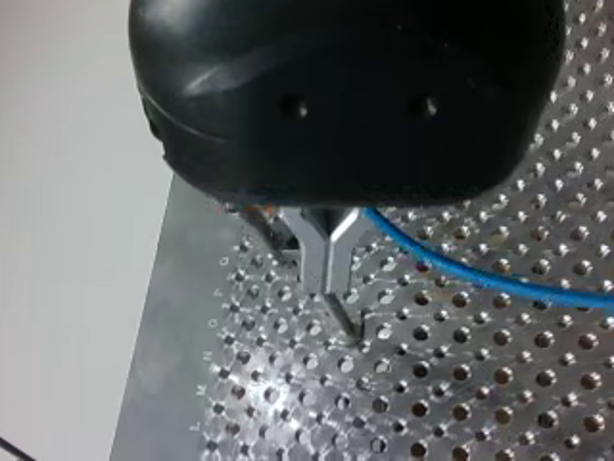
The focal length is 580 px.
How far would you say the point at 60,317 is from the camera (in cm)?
120.9

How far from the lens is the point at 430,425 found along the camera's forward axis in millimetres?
299

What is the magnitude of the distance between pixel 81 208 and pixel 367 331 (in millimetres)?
1145

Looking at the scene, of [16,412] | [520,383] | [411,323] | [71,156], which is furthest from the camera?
[71,156]

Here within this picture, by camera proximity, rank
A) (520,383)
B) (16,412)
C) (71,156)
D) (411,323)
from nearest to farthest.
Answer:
(520,383) → (411,323) → (16,412) → (71,156)

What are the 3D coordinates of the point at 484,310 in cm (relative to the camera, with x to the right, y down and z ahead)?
(9.5, 4.3, 31.8)

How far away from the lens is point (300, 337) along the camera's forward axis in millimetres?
335

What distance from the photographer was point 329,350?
32.8 centimetres

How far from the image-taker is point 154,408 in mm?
336

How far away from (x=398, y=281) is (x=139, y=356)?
16.3 cm

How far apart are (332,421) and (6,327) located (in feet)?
3.70

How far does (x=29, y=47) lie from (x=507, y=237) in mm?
1609

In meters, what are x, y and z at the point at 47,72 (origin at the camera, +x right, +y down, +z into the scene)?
(-0.688, -0.419, 1.530)

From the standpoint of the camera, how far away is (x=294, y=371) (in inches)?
12.88

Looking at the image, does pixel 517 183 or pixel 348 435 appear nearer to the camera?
pixel 348 435

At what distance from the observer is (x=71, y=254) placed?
50.18 inches

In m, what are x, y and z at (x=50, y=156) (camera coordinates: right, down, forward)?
(-0.628, -0.181, 1.412)

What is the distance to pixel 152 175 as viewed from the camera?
1.33 metres

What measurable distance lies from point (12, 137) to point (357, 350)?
1416 mm

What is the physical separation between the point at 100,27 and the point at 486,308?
1.51 m

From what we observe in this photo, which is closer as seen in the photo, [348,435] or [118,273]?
[348,435]

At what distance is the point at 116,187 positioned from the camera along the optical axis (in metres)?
1.33
